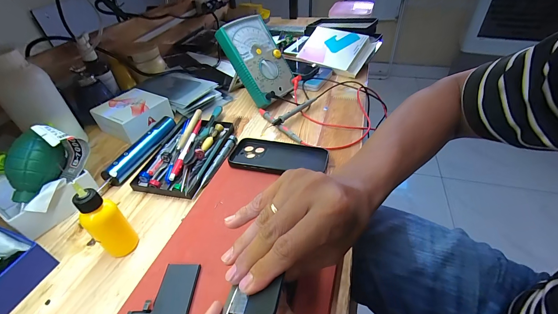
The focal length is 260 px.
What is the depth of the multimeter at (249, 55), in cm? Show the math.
Endpoints: (235, 19), (280, 97)
Actual size ≈ 17.8 cm
Size in the image = √((280 - 235)² + (97 - 19)²) = 90 px
Distance from the camera = focal length · actual size / size in the image = 260 · 17.8 / 90 = 51.4 cm
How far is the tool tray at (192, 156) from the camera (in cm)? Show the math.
Endpoints: (221, 106), (146, 192)
Actual size ≈ 18.6 cm
Size in the image = √((221 - 146)² + (192 - 106)²) = 114 px
Distance from the camera = focal length · actual size / size in the image = 260 · 18.6 / 114 = 42.4 cm
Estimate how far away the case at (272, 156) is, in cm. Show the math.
Endpoints: (232, 151), (328, 164)
Actual size ≈ 15.0 cm
Size in the image = √((328 - 232)² + (164 - 151)²) = 97 px
Distance from the camera = focal length · actual size / size in the image = 260 · 15.0 / 97 = 40.2 cm
